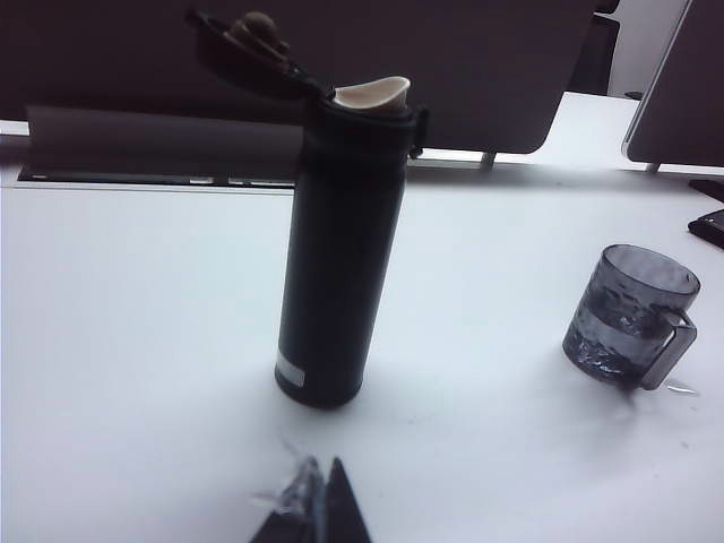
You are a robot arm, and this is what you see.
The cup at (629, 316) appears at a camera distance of 39.9 cm.
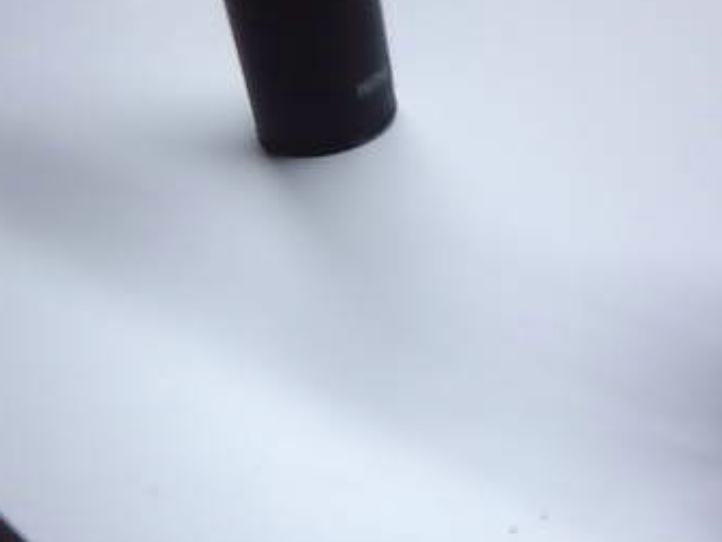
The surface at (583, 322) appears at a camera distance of 30.4 cm.
